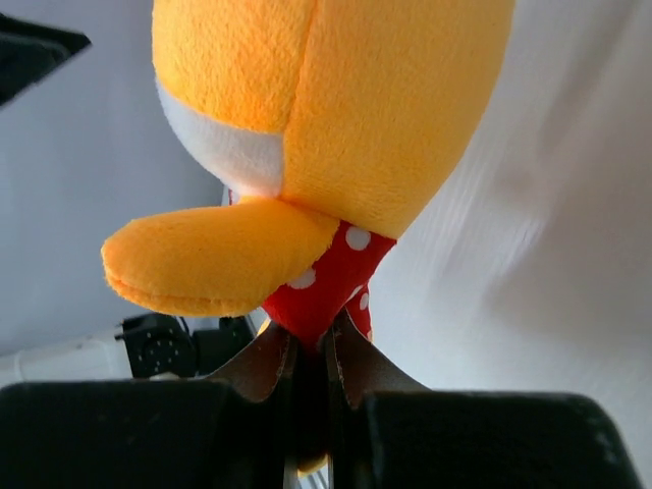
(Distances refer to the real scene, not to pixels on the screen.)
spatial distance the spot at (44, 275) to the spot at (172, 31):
0.777 m
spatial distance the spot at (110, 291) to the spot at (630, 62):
0.823 m
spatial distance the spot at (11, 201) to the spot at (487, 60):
0.757 m
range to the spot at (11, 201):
0.623 m
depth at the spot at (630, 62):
0.147 m
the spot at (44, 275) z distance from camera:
0.694 m
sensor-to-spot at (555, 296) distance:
0.170 m
